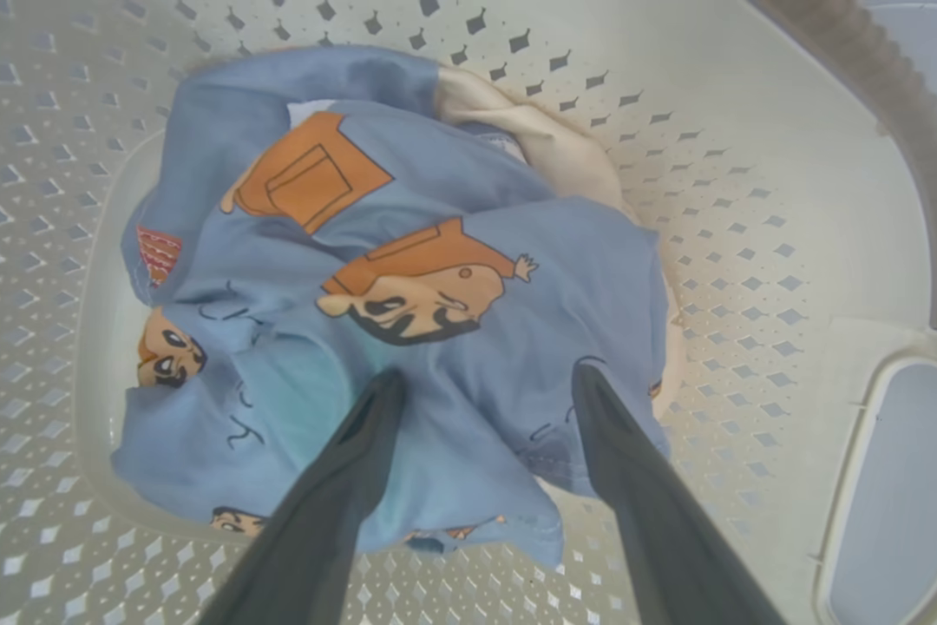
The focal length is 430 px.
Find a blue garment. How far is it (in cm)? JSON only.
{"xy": [553, 286], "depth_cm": 10.8}
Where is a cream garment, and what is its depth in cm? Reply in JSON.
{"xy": [553, 148], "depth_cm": 14.1}
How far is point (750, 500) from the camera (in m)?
0.162
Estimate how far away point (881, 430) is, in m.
0.133
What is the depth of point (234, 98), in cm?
12.2
